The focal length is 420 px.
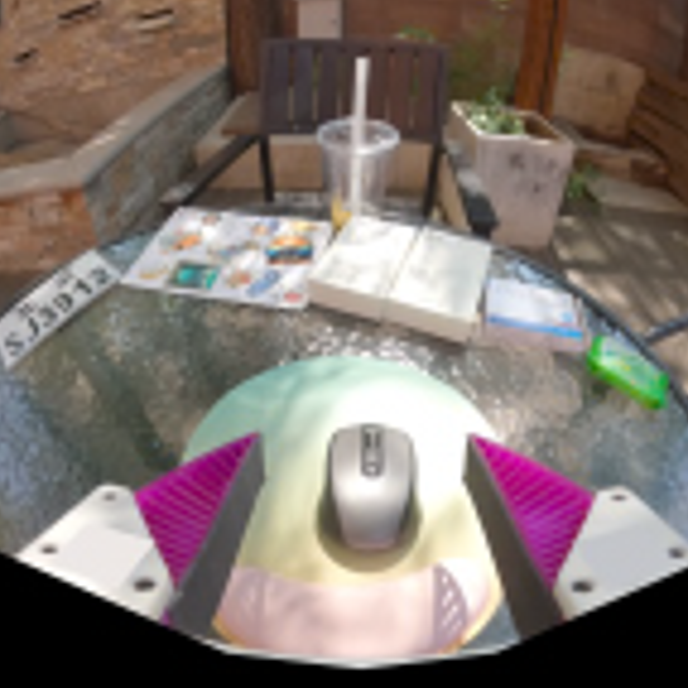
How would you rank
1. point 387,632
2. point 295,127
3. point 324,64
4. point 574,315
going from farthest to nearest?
point 295,127
point 324,64
point 574,315
point 387,632

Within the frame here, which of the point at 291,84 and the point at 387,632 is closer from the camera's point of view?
the point at 387,632

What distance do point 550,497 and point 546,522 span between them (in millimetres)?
12

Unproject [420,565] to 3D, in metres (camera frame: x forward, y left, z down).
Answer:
(0.232, -0.045, 0.139)

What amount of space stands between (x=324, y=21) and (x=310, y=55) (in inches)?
80.51

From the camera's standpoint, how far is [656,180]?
7.564 feet

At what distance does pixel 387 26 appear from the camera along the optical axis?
7.845 feet

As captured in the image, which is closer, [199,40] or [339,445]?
[339,445]

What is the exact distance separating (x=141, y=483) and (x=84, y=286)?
25.4 centimetres

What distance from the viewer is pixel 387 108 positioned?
37.18 inches

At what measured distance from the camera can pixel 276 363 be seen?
348 millimetres

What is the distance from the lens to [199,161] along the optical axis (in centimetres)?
194.3

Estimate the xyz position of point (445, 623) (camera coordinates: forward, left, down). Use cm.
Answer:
(19.5, -5.4, 16.2)

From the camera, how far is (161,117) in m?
1.732

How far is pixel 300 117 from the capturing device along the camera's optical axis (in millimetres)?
984

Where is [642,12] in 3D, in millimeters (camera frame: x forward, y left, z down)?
(1869, -2439, -2585)

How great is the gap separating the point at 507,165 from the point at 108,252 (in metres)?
1.415

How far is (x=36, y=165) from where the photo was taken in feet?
4.470

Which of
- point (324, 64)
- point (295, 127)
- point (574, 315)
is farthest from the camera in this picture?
point (295, 127)

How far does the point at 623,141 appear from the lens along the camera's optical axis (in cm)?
265.4

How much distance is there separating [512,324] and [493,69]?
10.352 feet

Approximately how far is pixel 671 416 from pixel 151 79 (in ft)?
11.459

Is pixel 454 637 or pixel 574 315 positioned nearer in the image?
pixel 454 637
